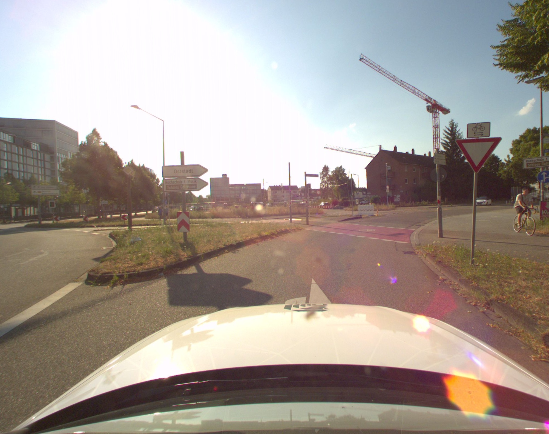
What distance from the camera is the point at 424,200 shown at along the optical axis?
178ft

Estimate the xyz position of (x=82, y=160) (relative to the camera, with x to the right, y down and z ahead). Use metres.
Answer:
(-29.47, -8.78, 44.50)

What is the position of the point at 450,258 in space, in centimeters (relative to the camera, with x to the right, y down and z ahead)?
(411, 95, 583)

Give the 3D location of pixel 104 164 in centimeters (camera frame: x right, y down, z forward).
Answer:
(-2651, -833, 4479)

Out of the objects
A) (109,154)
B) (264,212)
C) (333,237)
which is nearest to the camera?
(333,237)

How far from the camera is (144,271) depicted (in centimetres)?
619

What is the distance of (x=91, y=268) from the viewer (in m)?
7.40

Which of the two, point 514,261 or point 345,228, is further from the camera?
point 345,228

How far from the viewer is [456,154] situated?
54.6 meters

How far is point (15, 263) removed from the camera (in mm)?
8653

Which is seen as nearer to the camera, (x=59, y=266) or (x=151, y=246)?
(x=59, y=266)

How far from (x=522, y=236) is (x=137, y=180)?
233ft

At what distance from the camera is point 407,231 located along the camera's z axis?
39.6 feet

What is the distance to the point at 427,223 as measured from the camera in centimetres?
1541

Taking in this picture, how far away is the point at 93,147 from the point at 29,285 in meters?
49.1

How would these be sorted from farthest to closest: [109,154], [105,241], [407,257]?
[109,154]
[105,241]
[407,257]

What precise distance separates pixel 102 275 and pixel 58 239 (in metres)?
11.8

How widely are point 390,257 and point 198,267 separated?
16.2 feet

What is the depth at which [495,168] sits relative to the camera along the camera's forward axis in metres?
64.5

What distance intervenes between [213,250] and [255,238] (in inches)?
109

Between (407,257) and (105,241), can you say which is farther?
(105,241)

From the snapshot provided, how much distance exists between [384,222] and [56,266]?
15776 mm

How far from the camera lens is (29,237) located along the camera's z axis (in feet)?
55.0
